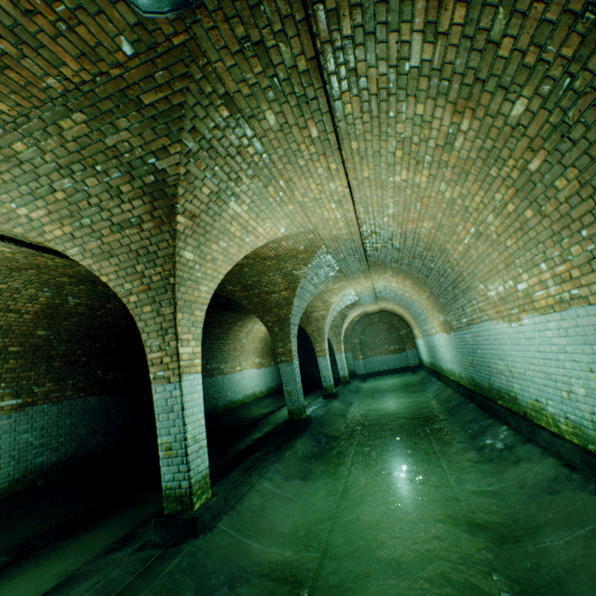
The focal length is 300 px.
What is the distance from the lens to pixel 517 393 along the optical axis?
5.02 metres

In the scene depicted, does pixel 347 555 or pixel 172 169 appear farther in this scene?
pixel 347 555

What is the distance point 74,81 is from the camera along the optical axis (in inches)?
98.6

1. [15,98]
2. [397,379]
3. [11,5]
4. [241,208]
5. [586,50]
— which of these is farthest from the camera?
[397,379]

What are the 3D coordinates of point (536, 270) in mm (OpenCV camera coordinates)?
(2757, -317, 3439)

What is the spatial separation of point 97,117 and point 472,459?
6888 mm

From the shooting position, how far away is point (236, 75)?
259 centimetres

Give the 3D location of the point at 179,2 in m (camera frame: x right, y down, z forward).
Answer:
(-0.52, -1.31, 1.32)

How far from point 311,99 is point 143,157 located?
184 centimetres

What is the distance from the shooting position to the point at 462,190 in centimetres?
385

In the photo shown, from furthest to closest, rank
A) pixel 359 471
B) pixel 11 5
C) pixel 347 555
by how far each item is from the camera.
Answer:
pixel 359 471 > pixel 347 555 > pixel 11 5

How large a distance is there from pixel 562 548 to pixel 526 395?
2.41 metres

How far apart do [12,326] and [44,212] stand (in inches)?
162

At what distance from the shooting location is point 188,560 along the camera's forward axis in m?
3.12

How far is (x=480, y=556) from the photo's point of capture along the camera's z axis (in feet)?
9.93

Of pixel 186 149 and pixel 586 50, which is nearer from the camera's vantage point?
pixel 586 50

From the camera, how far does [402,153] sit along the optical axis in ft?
12.4

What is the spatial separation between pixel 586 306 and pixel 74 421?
32.4ft

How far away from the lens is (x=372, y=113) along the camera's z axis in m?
3.26

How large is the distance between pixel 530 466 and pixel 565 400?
112 centimetres

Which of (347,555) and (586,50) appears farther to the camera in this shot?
(347,555)

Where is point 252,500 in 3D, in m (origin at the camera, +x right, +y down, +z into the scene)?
(-0.67, 2.99, 4.39)

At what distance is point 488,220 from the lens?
12.8 ft
